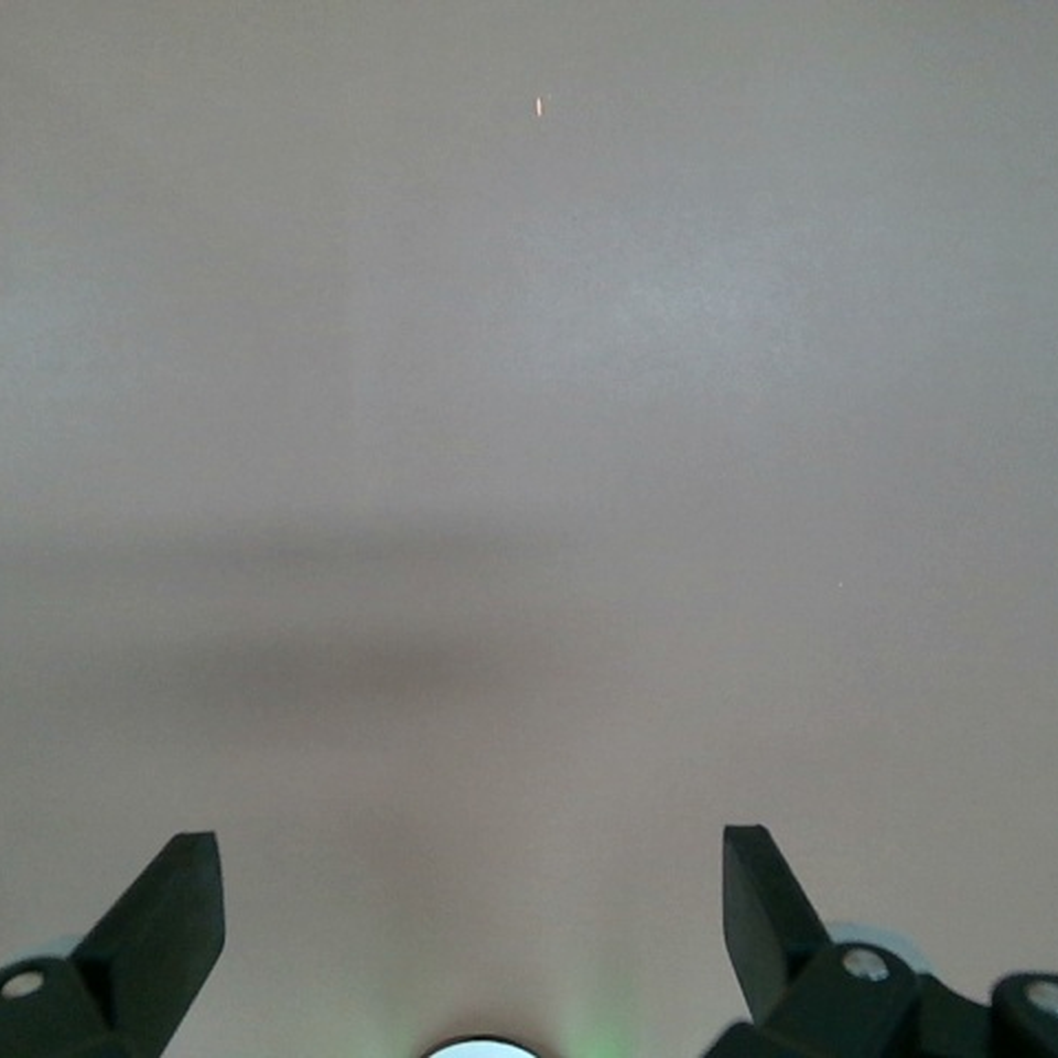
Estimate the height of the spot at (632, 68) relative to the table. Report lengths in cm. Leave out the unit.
0.0
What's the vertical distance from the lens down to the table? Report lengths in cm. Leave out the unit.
63.6
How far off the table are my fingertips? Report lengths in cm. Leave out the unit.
48.5
